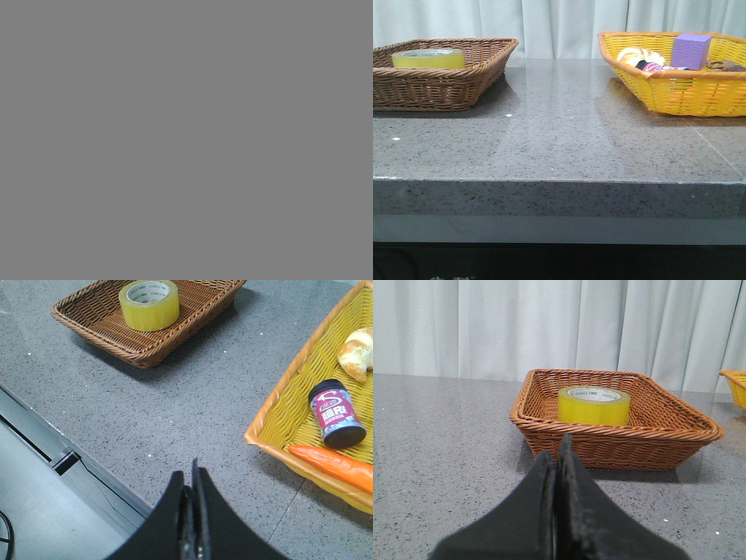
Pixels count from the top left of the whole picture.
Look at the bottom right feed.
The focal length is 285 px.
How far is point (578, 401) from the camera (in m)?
0.40
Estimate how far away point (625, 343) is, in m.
0.76
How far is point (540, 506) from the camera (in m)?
0.07
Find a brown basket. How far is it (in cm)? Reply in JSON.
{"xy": [618, 446], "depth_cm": 31.2}
